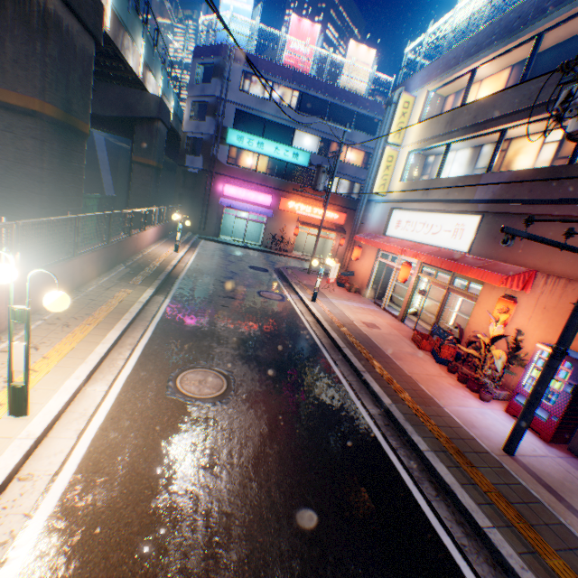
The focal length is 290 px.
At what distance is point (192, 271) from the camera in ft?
48.6

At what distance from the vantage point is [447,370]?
946 cm

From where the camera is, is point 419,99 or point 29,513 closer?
point 29,513

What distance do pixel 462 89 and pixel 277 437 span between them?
1731 cm

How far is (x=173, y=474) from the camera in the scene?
13.4 feet

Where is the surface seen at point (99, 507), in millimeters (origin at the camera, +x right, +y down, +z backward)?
(-2271, 2618, -3469)

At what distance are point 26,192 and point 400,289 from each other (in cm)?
1722

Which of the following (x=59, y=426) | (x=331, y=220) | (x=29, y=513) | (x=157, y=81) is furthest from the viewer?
(x=331, y=220)

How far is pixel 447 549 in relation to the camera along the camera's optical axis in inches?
156

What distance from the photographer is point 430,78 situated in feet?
48.9

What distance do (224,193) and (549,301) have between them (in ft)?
82.1

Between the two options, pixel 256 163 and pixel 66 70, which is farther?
pixel 256 163

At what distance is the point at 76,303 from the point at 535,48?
656 inches

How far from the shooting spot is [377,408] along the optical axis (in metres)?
6.81

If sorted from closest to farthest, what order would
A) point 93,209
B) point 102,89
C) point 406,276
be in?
point 406,276 < point 102,89 < point 93,209

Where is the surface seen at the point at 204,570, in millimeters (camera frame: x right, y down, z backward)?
(-912, 3038, -3121)

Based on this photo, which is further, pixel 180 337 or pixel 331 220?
pixel 331 220

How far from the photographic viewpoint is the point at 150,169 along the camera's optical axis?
21359 mm

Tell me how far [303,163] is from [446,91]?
1466cm

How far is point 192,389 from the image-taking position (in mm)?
5934

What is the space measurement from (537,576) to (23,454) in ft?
22.0

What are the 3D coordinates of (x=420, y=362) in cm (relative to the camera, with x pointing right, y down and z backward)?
(440, 246, -967)

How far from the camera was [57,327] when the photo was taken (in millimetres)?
6574
